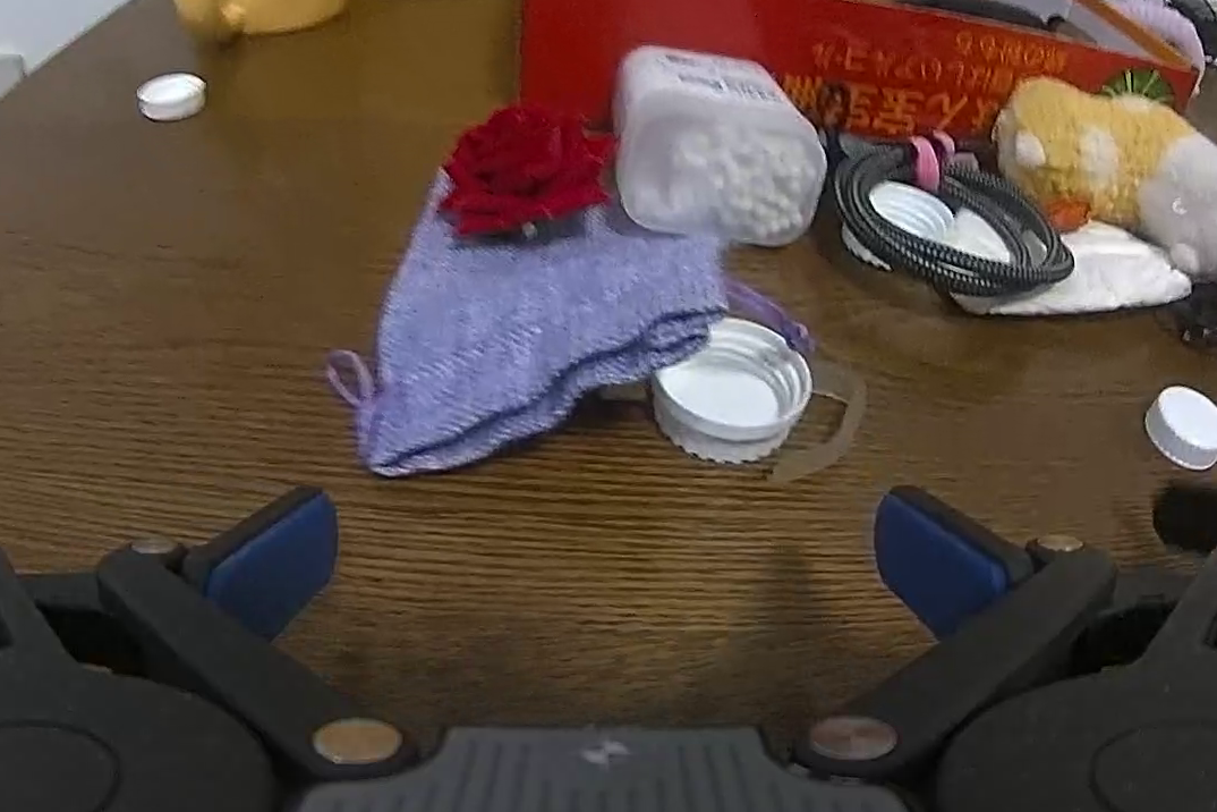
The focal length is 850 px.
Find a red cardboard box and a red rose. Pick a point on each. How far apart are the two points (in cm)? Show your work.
Red cardboard box: at (798, 7), depth ≈ 31.8 cm
Red rose: at (528, 165), depth ≈ 26.2 cm
Difference across the image ≈ 12.4 cm
Depth difference = 31.8 - 26.2 = 5.6 cm
Straight-line distance = √(difference across the image² + depth difference²) = √(12.4² + 5.6²) = 13.6 cm
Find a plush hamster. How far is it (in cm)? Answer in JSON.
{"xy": [1120, 160], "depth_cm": 29.5}
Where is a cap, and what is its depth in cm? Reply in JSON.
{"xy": [1189, 426], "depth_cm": 21.8}
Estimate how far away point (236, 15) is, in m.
0.41
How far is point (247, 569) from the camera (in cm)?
10.4
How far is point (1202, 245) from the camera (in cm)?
26.1
